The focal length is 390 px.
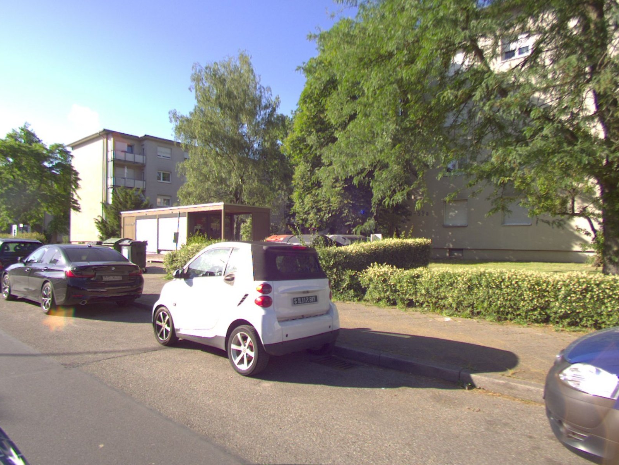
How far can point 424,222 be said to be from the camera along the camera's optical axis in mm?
22938

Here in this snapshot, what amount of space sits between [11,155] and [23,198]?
5.43 meters

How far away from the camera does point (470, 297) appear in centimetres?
730

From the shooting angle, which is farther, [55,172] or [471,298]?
[55,172]

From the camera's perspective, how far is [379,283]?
856 centimetres

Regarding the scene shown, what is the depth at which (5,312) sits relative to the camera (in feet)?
26.0

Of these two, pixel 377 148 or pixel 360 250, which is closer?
pixel 377 148

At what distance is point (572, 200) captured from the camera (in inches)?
645

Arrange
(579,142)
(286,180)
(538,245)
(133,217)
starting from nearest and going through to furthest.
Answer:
(579,142) < (538,245) < (133,217) < (286,180)

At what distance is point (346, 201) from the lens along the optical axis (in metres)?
19.1

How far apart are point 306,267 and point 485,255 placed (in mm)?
18576

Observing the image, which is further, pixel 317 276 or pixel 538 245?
pixel 538 245

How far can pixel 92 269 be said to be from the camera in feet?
25.2

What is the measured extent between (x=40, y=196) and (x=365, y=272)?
117ft

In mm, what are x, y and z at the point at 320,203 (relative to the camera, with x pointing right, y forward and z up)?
(538, 20326, 1476)

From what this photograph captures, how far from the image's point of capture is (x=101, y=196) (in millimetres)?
38857

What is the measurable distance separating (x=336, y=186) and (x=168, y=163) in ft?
95.0

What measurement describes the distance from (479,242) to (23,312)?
20091mm

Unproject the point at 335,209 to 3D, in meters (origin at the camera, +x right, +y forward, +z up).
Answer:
(1.28, 19.62, 1.15)

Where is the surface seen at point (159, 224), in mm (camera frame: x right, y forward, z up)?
(-9113, 23009, 480)

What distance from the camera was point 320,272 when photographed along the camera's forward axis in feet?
17.0

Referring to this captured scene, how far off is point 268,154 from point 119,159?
19.7m

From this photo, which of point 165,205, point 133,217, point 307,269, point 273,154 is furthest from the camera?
point 165,205
